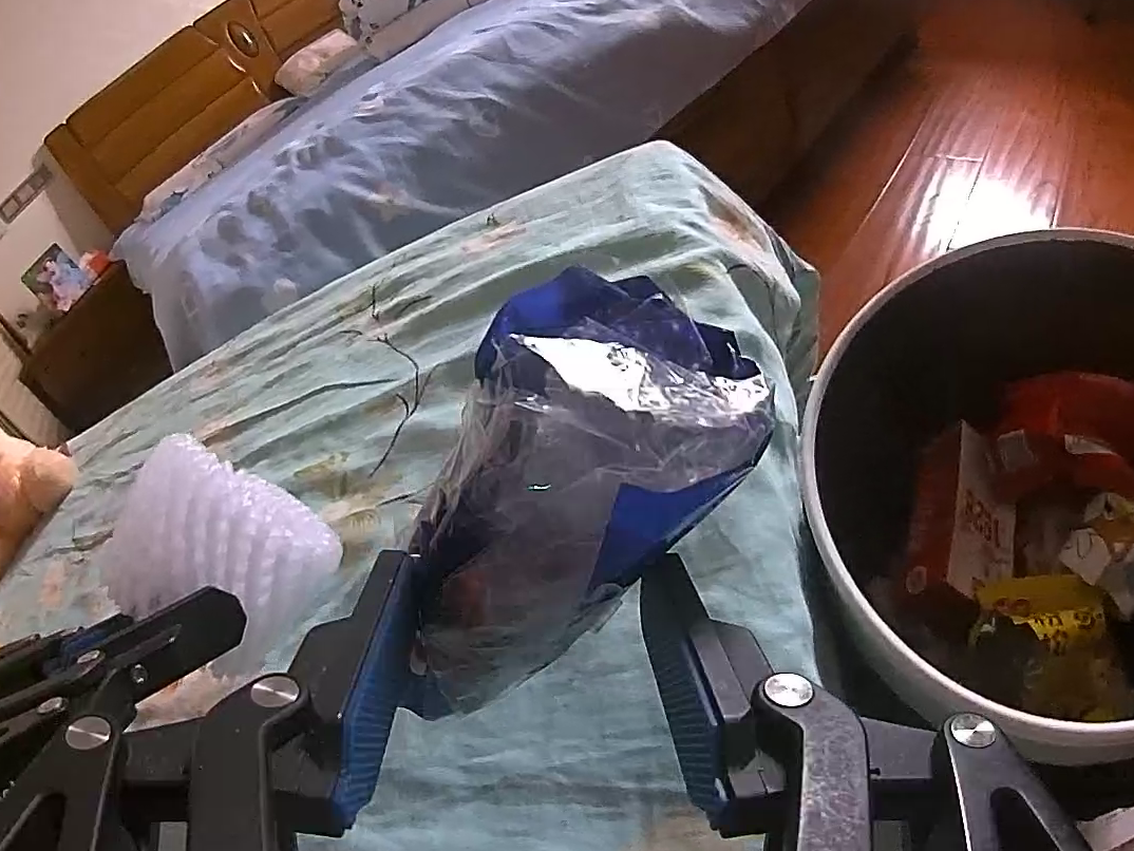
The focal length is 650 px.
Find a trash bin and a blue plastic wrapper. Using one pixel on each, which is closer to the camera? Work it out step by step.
Trash bin: at (999, 311), depth ≈ 21.9 cm
Blue plastic wrapper: at (612, 416), depth ≈ 9.2 cm
Comparison: 9.2 < 21.9
Answer: blue plastic wrapper
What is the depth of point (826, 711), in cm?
7.2
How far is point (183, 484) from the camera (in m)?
0.171
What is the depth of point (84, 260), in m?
2.028
